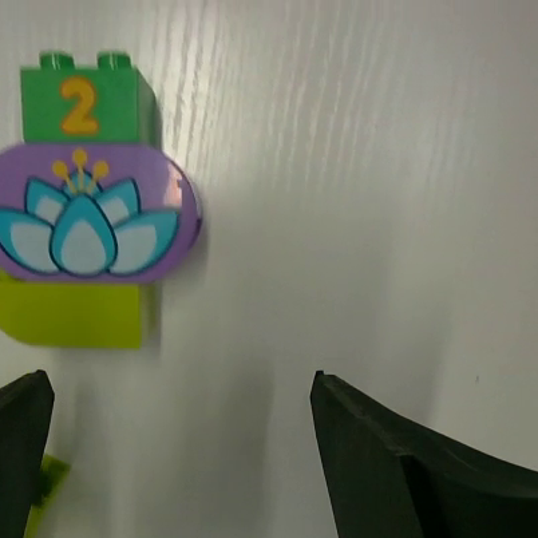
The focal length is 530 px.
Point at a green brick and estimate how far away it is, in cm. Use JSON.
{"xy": [105, 103], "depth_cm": 13.8}
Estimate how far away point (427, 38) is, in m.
0.158
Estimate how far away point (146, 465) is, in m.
0.192
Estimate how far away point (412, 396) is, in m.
0.181
